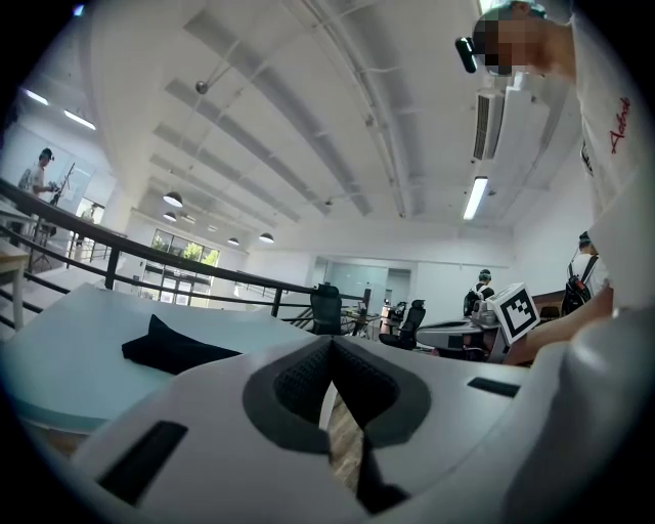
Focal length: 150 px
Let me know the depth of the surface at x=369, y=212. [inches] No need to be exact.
Roughly 187 in.

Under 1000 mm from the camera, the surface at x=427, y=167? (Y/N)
N

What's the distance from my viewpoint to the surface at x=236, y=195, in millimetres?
Roughly 4950 mm.

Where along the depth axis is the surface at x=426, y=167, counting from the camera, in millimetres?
The depth is 2448 mm.

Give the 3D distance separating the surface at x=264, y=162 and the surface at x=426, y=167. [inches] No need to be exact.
My estimate is 142 in.

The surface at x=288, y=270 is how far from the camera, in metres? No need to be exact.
Looks like 5.88 m.

